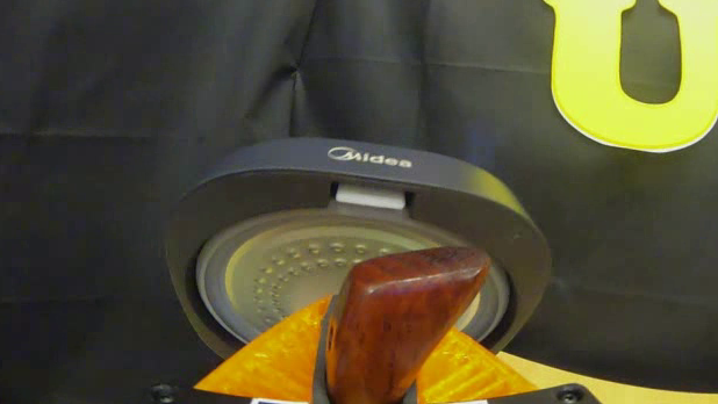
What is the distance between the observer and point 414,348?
0.079 meters

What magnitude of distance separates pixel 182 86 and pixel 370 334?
716 millimetres

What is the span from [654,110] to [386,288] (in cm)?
55.3

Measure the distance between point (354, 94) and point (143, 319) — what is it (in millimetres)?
687

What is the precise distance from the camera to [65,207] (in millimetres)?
577

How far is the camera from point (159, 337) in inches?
25.81

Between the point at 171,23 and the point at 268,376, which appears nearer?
the point at 268,376

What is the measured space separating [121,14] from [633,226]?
973 mm

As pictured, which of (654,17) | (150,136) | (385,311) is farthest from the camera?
(150,136)

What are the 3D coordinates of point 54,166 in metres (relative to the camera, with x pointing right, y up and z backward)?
(-0.593, 0.047, -0.539)

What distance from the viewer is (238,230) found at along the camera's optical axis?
160 millimetres

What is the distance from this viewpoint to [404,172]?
14.0cm

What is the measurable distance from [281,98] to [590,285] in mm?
698

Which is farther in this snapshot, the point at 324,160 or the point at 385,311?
the point at 324,160

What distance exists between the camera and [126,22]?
51.9 centimetres

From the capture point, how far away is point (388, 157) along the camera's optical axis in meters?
0.148

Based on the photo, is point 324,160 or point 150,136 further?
point 150,136

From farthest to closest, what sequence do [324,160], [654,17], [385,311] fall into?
[654,17] → [324,160] → [385,311]

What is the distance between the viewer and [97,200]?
60.8 cm

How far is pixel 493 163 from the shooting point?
565 millimetres

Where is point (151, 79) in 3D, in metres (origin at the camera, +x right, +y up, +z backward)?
(-0.404, 0.250, -0.597)

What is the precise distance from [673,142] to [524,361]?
0.468m

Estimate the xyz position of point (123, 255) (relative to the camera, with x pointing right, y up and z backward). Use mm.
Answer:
(-482, -146, -651)
